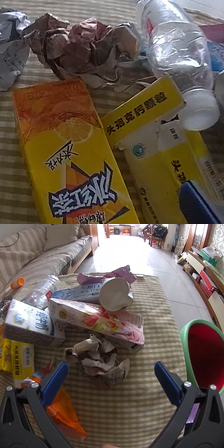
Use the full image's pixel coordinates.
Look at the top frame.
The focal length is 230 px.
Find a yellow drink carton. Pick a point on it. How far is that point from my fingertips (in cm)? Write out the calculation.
Where the fingertips would meet: at (87, 179), depth ≈ 13.1 cm
Yellow drink carton: at (76, 174), depth ≈ 13.7 cm
Forward = object depth − fingertip depth = 13.7 − 13.1 = 0.6 cm
Right of the fingertips ≈ -0.7 cm
Down from the fingertips ≈ -0.2 cm
Straight-line distance = √(forward² + right² + down²) = √(0.6² + (-0.7)² + (-0.2)²) = 0.9 cm
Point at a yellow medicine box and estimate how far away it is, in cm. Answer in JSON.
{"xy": [165, 151], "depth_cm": 15.7}
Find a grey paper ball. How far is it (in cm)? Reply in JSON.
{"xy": [1, 47], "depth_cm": 18.0}
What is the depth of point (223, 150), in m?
0.203
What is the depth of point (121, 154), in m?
0.183
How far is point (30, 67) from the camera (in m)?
0.220
